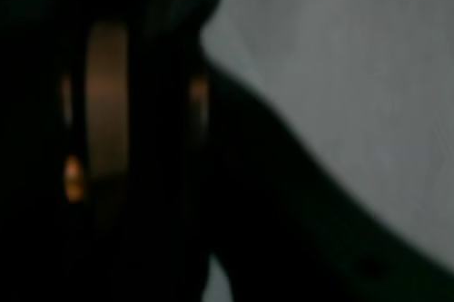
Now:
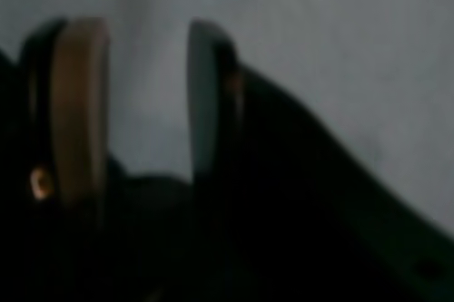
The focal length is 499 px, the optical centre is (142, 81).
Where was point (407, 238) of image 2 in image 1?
on the gripper
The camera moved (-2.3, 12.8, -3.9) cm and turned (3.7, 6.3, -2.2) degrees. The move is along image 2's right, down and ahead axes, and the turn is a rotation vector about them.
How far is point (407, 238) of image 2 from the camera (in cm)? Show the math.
Match in image 1: it moves with the camera, so can't triangulate
Depth by eye ≈ 5.9 cm
